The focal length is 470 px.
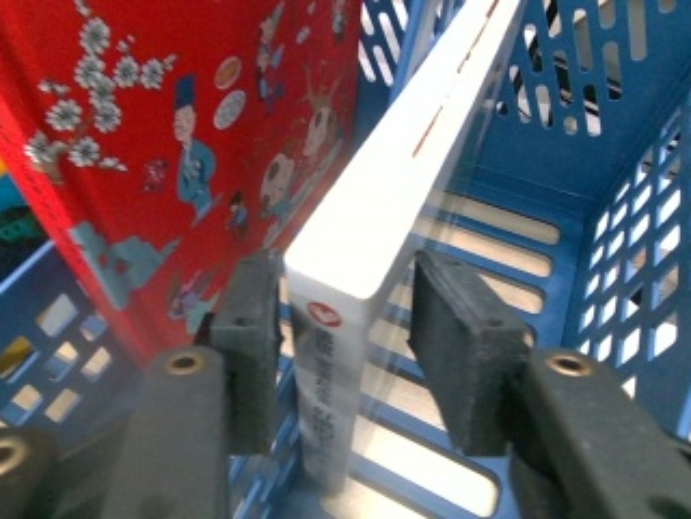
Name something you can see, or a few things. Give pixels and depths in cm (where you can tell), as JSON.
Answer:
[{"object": "thin white book", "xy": [389, 228]}, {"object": "red book", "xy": [173, 139], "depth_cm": 12.8}]

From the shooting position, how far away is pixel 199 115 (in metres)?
0.135

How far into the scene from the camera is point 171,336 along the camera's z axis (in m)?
0.166

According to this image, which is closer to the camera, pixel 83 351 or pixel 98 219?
pixel 98 219

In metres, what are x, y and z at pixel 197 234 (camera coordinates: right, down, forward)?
(-0.051, -0.009, 0.158)

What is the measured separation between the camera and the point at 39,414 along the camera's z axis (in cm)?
15.0

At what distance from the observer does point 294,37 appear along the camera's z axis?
6.77 inches

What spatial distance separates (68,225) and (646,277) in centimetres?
17.0

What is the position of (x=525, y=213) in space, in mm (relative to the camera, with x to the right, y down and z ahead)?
(99, -26, 268)

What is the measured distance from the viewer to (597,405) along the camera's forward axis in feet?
0.208

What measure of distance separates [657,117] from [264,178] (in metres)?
0.169

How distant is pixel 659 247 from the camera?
0.527 feet

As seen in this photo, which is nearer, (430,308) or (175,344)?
(430,308)

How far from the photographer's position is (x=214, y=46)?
0.428ft

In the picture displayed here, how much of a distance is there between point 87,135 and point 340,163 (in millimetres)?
187

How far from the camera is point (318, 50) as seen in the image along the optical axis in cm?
19.4

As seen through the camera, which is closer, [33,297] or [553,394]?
[553,394]
